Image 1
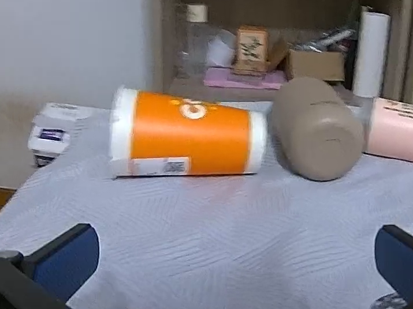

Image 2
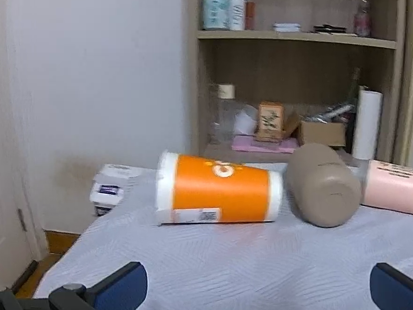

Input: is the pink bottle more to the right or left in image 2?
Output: right
